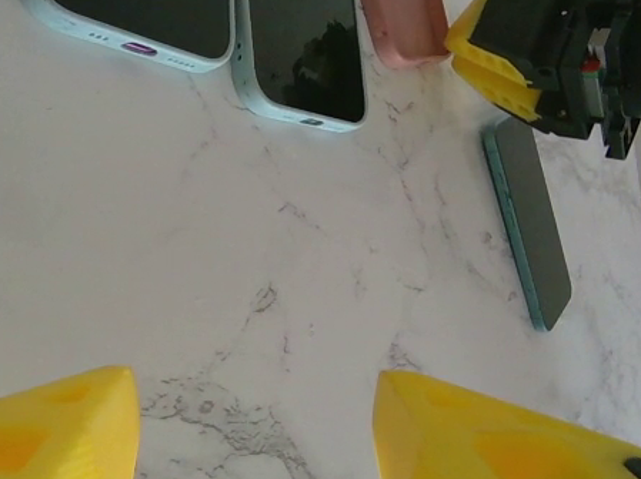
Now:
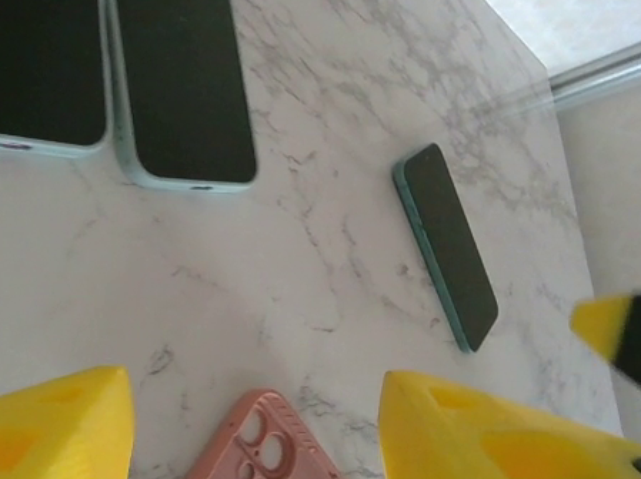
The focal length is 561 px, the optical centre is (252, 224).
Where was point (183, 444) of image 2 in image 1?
[283, 388]
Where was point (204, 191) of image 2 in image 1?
[313, 127]
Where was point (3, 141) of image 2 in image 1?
[129, 41]
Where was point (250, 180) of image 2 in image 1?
[359, 120]
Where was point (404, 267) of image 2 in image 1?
[488, 235]
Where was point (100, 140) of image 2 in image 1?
[224, 55]
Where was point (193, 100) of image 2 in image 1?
[310, 27]
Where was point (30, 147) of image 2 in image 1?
[154, 52]
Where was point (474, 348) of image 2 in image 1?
[549, 327]
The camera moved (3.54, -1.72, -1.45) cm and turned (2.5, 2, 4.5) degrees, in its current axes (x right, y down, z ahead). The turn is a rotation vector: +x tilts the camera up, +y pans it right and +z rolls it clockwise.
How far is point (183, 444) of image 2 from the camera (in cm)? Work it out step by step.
In image 1: (283, 388)
Lens distortion: small
With the camera's turn undone = (283, 388) rotated by (-2.5, -2, -4.5) degrees = (278, 412)
Disparity in x = 278 - 183 = 95 px
Pixels from centre = 278 - 252 = 26 px
Depth = (focal length * move right - pixels from centre * move ahead) / disparity = (561 * 3.54 - 26 * (-1.45)) / 95 = (1985.94 - (-37.7)) / 95 = 2023.64 / 95 = 21.3 cm
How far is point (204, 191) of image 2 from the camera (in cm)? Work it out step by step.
In image 1: (313, 127)
Lens distortion: small
With the camera's turn undone = (313, 127) rotated by (-2.5, -2, -4.5) degrees = (286, 149)
Disparity in x = 286 - 204 = 82 px
Pixels from centre = 286 - 252 = 34 px
Depth = (focal length * move right - pixels from centre * move ahead) / disparity = (561 * 3.54 - 34 * (-1.45)) / 82 = (1985.94 - (-49.3)) / 82 = 2035.24 / 82 = 24.8 cm
